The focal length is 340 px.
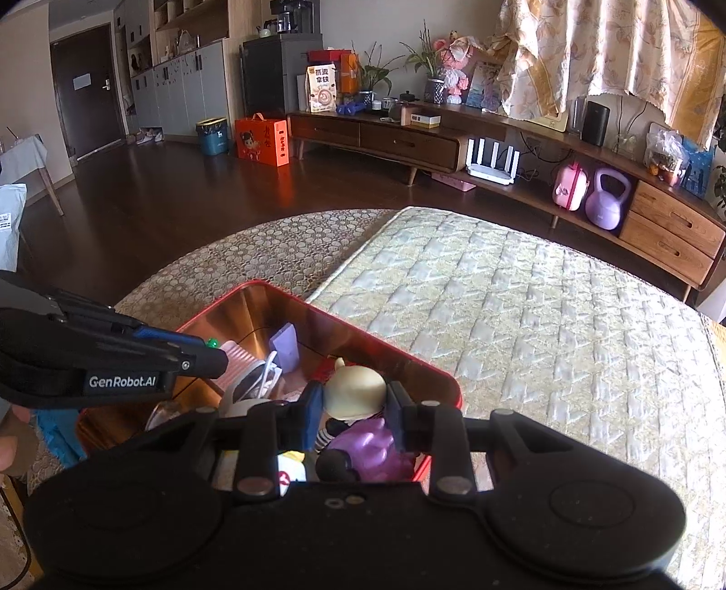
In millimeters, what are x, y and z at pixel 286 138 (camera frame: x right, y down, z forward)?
(-448, -1106, 1955)

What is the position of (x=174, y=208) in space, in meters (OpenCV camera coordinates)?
(-1.040, -0.579, 1.686)

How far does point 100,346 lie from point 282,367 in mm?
162

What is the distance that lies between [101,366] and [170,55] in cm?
414.7

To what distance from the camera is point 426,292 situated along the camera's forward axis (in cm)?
34.3

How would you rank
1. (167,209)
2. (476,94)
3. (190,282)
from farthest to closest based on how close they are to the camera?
(167,209) > (476,94) > (190,282)

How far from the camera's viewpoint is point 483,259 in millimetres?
379

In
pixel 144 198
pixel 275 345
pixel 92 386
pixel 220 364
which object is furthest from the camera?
pixel 144 198

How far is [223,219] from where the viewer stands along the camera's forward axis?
5.048ft

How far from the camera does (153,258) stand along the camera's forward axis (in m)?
1.32

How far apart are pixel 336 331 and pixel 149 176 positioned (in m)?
2.80

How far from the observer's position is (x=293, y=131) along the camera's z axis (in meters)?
1.96

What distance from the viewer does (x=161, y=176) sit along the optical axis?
7.033 ft

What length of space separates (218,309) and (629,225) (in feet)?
5.08

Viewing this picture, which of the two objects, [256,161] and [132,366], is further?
[256,161]

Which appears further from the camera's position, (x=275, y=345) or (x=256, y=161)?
(x=256, y=161)

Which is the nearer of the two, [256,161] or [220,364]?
[220,364]

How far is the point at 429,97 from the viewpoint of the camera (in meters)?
1.47

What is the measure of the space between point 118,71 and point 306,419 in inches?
219.21

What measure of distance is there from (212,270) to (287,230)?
12.0 cm

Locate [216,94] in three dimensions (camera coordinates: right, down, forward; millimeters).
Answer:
(-1145, -1762, 2190)

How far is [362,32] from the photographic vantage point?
1592 mm

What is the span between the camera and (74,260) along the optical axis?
4.495ft
